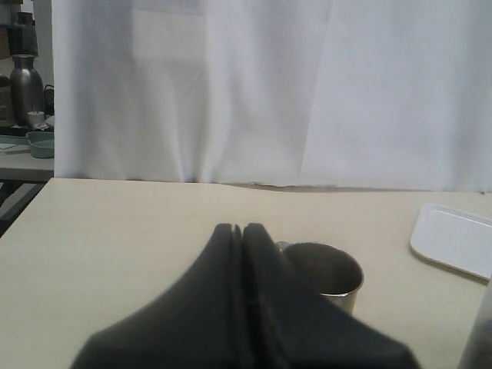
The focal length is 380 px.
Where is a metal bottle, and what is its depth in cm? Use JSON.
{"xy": [26, 82], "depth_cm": 99.7}
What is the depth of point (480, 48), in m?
0.675
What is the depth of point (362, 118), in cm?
69.2
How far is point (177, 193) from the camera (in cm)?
67.6
